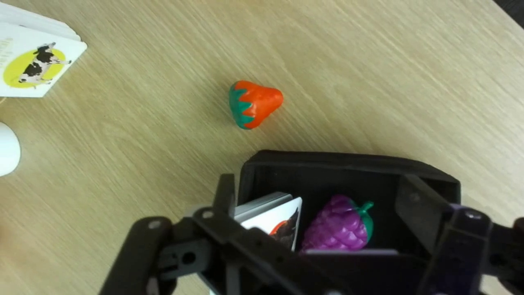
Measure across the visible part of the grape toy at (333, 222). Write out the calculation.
Real span: about 5.5 cm
Edges: (311, 222), (373, 222)
Apparent span = 373 - 311 = 62 px
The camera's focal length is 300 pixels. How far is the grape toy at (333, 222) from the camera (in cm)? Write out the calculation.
Depth = focal length * real span / apparent span = 300 * 5.5 / 62 = 26.6 cm
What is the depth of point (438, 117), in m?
0.28
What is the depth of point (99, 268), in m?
0.36
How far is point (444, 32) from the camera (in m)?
0.26
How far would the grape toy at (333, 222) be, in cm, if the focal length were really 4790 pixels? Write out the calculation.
Depth = focal length * real span / apparent span = 4790 * 5.5 / 62 = 424.9 cm
